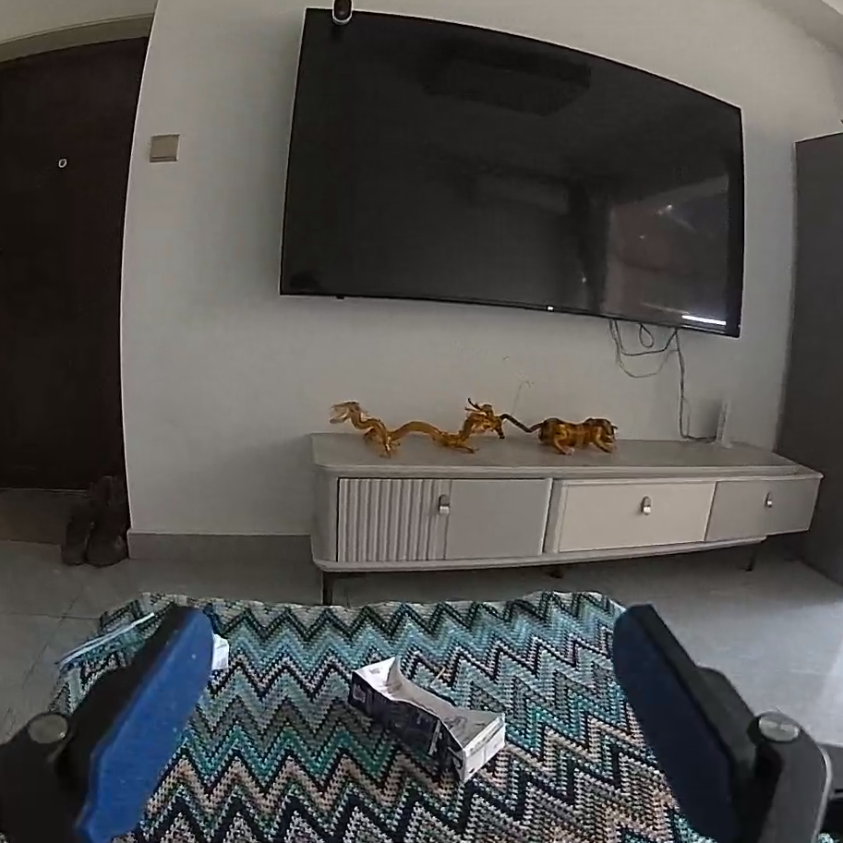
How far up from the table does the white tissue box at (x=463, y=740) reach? I'd say 3.7 centimeters.
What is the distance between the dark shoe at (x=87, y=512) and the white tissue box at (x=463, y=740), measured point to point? Roughly 173.4 centimeters in a straight line.
